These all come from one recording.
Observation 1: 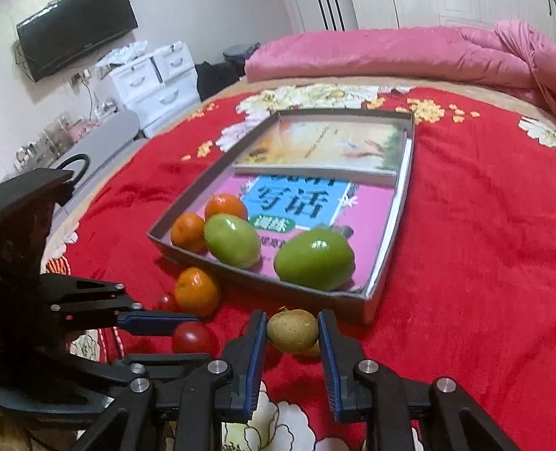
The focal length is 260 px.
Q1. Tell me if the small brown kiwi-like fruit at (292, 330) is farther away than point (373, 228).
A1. No.

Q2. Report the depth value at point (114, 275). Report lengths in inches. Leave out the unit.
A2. 10.4

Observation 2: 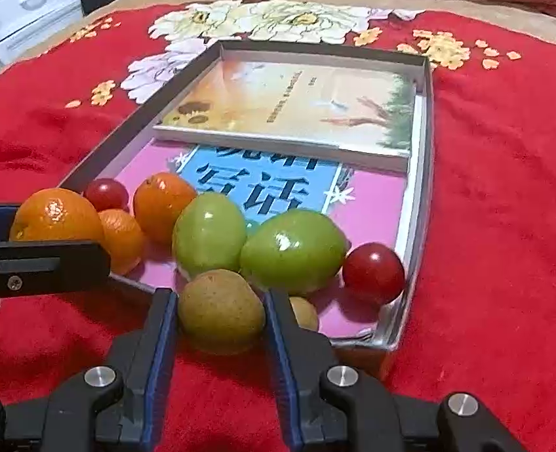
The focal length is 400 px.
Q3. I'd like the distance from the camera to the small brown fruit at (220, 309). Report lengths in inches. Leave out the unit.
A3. 4.3

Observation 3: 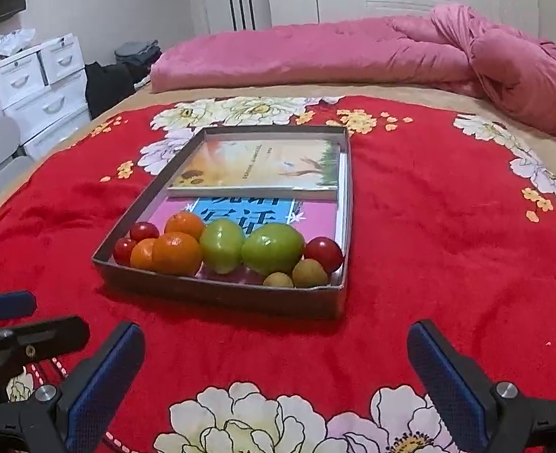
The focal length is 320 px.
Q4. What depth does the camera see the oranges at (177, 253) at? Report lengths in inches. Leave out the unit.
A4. 9.3

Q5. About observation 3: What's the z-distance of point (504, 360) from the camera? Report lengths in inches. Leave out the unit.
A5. 6.8

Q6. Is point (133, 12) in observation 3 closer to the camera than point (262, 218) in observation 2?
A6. No.

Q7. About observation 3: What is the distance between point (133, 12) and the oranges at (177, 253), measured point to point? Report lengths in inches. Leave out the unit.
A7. 109.5

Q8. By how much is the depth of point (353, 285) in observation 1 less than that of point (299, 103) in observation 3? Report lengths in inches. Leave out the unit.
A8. 16.2

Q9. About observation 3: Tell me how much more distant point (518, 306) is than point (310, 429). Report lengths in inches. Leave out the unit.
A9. 1.4

